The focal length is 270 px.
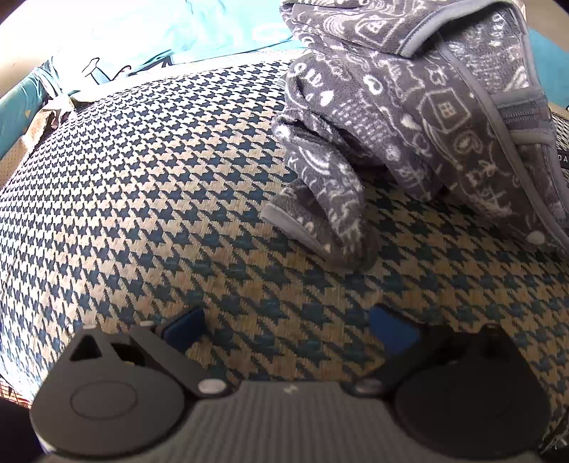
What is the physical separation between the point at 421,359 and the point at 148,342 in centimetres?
8.8

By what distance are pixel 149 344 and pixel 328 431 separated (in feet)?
0.204

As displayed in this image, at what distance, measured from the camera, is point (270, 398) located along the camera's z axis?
5.5 cm

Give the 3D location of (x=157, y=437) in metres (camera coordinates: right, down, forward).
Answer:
(-0.027, 0.039, 0.038)

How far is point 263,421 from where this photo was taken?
0.048 meters

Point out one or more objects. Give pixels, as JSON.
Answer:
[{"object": "dark grey fleece garment", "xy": [408, 118]}]

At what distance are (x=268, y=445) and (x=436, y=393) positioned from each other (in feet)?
0.138

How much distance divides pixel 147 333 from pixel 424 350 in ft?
0.309

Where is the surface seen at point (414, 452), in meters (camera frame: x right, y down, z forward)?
(0.025, 0.041, 0.035)

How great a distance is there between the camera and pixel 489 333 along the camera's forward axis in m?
0.071

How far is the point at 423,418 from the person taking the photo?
43mm

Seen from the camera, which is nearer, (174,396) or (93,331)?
(174,396)

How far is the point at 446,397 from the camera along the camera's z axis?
0.048 m

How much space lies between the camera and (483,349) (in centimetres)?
6.6

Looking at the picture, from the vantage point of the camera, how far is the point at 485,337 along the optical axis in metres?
0.070

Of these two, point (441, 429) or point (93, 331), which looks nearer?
point (441, 429)

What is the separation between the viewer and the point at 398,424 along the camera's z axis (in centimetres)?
4.4
